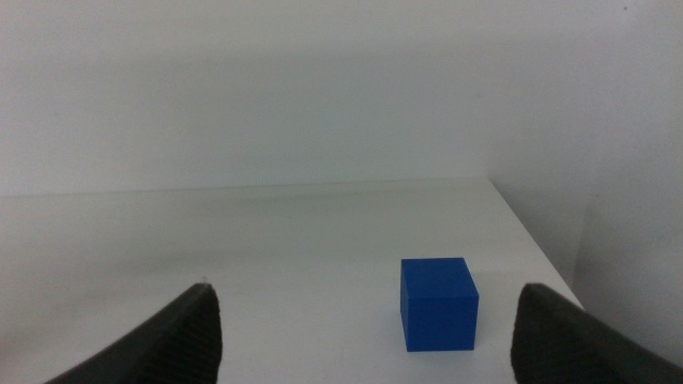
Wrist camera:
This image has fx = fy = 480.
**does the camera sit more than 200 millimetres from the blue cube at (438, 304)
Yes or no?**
yes

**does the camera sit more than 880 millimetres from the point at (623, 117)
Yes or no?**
no

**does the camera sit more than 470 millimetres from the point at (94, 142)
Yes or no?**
yes

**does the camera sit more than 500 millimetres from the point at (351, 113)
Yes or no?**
yes

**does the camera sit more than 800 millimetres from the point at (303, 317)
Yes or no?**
no

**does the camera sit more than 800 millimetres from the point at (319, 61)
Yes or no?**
no

